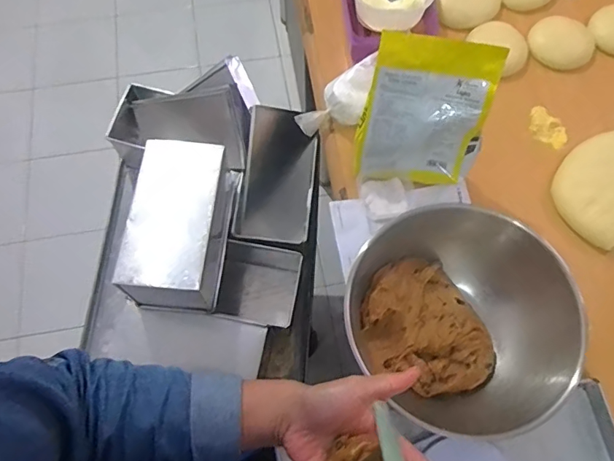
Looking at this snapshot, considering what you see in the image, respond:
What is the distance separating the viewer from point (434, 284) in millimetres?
614

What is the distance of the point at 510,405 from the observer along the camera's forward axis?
54.8cm

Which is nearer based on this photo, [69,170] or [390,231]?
[390,231]

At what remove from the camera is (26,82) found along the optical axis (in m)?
1.717

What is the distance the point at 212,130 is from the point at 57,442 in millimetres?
615

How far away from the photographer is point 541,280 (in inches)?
21.06

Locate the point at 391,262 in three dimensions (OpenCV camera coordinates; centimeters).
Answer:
(11.1, 4.3, 61.3)

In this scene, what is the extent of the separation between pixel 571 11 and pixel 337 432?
84.9 cm

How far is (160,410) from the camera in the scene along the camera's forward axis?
386mm

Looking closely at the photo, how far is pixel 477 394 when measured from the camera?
0.572 meters

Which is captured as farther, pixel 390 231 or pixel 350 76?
pixel 350 76

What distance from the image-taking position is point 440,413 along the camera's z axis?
0.559 m

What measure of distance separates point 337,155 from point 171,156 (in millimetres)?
266

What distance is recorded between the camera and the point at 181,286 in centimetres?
64.6

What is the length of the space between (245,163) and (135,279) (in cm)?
29.6

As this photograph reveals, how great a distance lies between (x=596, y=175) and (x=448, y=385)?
36.9cm

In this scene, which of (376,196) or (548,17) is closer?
(376,196)

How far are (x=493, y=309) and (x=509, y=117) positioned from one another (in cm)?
34.8

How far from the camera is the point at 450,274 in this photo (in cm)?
63.1

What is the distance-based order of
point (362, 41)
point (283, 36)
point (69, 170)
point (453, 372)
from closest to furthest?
point (453, 372) → point (362, 41) → point (69, 170) → point (283, 36)

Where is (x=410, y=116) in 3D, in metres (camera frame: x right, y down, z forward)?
(0.138, -0.152, 0.623)

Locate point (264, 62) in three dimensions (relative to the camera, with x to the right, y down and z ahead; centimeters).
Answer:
(-16.0, -63.0, 175.3)

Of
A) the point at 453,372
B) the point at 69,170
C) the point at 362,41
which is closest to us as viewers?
the point at 453,372
